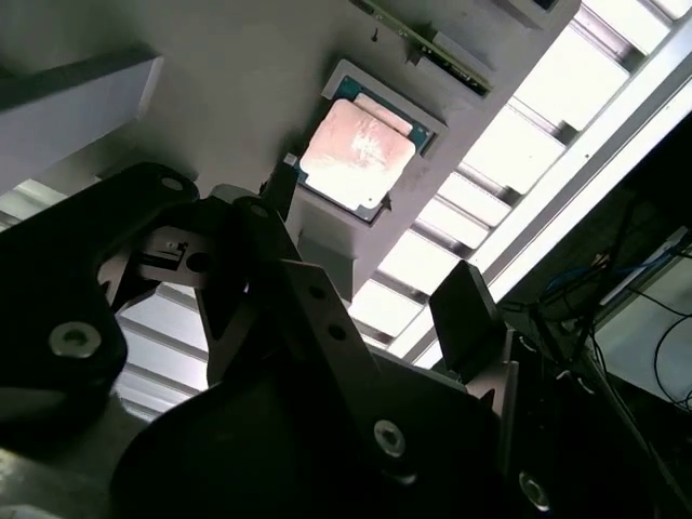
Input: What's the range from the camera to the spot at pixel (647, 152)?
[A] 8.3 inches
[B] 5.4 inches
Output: A
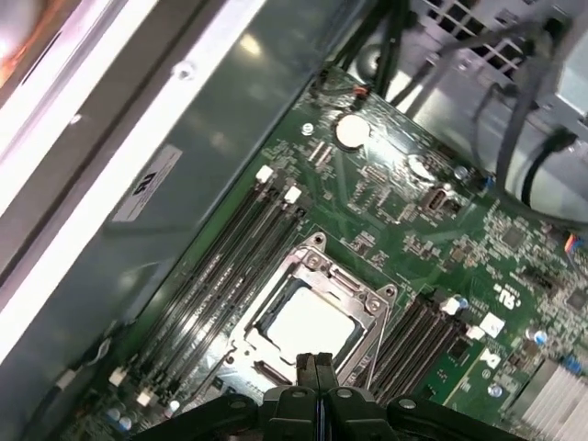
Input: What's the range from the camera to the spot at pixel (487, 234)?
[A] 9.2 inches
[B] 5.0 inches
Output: A
